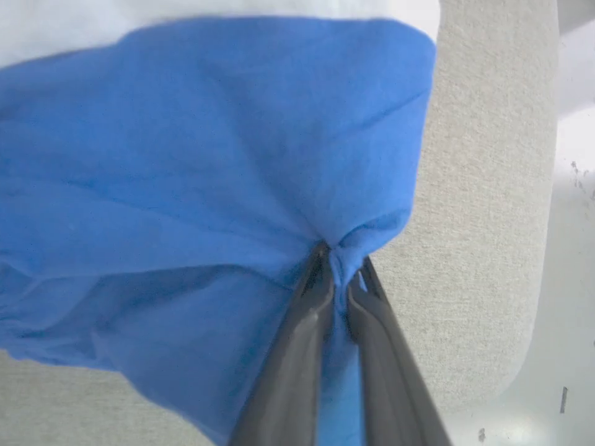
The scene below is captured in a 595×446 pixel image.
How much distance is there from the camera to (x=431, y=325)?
0.20 m

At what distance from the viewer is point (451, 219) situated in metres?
0.21

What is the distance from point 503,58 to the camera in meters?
0.21

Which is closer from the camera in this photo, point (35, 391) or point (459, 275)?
point (35, 391)

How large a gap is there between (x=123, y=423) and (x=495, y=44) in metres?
0.33

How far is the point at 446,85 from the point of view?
0.647 ft

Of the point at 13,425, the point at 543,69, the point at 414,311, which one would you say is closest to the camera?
the point at 13,425

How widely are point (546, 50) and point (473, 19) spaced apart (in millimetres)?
86

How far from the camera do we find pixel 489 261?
21.2 cm

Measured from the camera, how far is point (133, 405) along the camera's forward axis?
149 millimetres

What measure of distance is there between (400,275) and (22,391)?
19.7 cm

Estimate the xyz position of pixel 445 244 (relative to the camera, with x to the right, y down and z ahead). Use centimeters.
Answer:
(10.4, 1.5, 20.6)

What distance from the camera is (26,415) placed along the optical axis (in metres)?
0.14

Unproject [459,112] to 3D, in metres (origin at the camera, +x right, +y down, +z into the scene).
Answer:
(0.113, -0.077, 0.202)

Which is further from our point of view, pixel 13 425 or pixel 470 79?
pixel 470 79

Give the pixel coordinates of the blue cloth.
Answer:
(179, 155)

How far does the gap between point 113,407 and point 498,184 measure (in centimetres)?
27.0

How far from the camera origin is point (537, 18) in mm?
224
